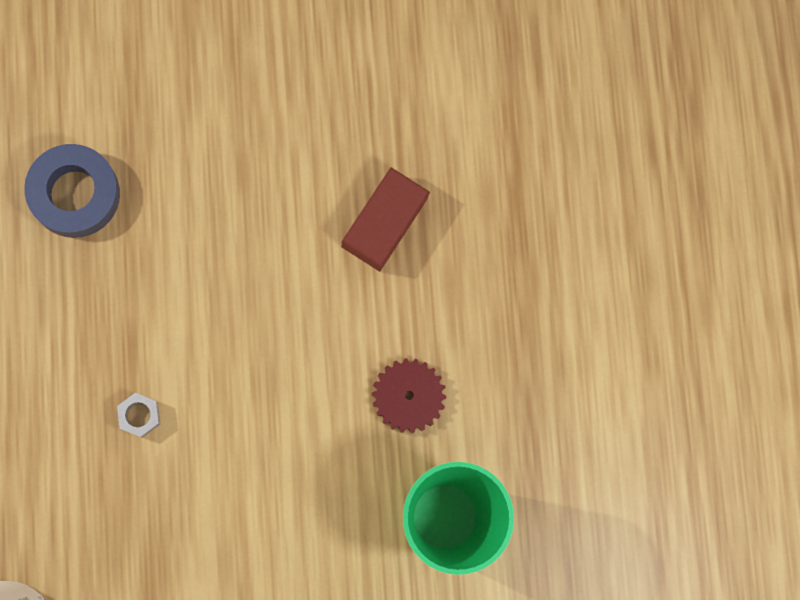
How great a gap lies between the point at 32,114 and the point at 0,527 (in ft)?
0.93

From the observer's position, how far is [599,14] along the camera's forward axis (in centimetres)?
97.9

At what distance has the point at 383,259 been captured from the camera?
91.6 centimetres

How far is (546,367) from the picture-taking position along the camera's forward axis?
93.8 cm

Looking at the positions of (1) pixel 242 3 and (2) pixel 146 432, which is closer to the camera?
(2) pixel 146 432

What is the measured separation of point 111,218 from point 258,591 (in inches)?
10.71

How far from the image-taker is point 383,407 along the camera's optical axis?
917 millimetres

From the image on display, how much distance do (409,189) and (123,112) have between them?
208mm

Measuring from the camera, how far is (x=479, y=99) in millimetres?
964

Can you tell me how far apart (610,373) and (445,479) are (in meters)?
0.14

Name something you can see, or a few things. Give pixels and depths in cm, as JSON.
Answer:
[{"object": "gear", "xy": [414, 384], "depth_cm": 92.1}]

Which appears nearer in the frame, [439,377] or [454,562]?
[454,562]

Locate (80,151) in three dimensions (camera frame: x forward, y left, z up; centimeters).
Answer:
(92.1, 21.6, 10.1)

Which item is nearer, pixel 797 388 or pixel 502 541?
pixel 502 541

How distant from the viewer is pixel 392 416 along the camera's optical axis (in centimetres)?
91.7

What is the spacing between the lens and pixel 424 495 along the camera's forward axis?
91.5 centimetres

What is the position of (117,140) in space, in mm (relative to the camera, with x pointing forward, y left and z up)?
(943, 196, 111)

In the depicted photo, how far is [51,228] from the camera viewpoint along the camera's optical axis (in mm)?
912
